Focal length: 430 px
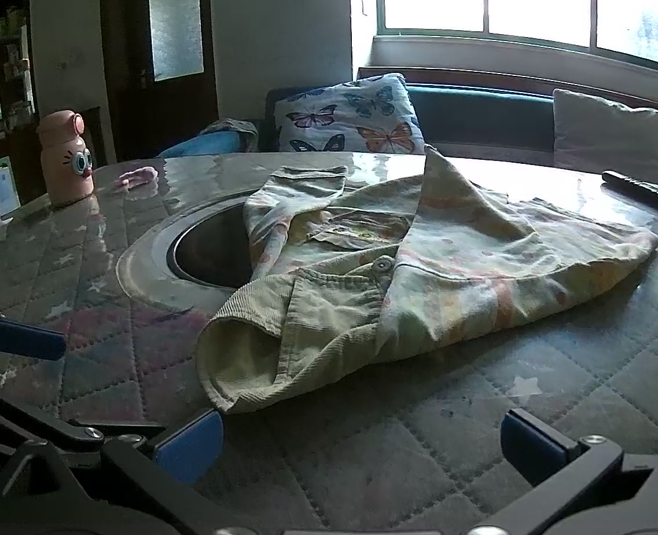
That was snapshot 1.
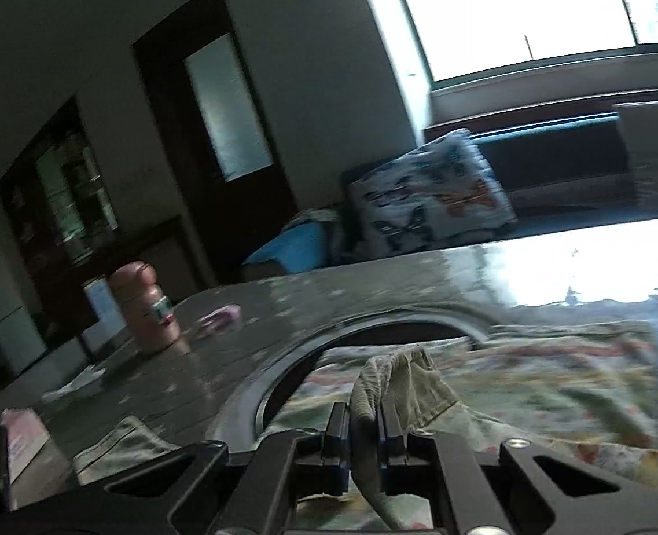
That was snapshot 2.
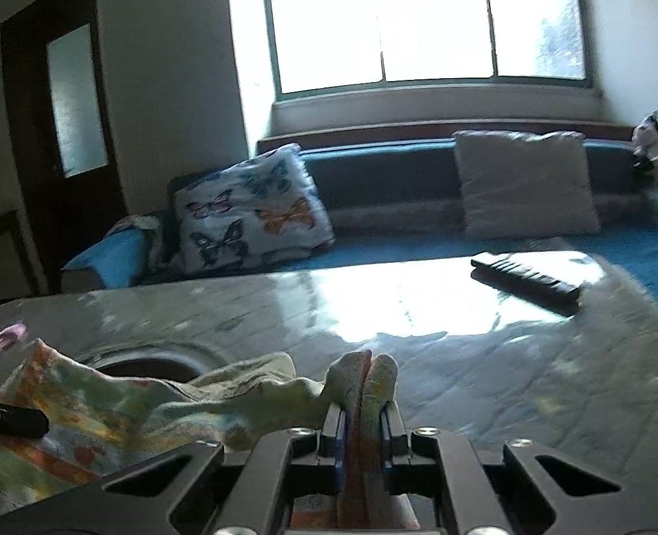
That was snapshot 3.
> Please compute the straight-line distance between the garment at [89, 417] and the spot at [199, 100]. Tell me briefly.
About 82.1 inches, straight-line.
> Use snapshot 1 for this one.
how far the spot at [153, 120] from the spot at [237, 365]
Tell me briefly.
Around 118.5 inches, point to point.
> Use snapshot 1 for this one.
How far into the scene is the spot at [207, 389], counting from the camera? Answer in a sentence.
The depth is 8.1 inches.
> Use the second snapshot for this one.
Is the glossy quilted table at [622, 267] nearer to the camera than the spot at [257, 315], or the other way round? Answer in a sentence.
The glossy quilted table at [622, 267] is closer.
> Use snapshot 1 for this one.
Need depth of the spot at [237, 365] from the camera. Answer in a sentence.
The depth is 8.8 inches.
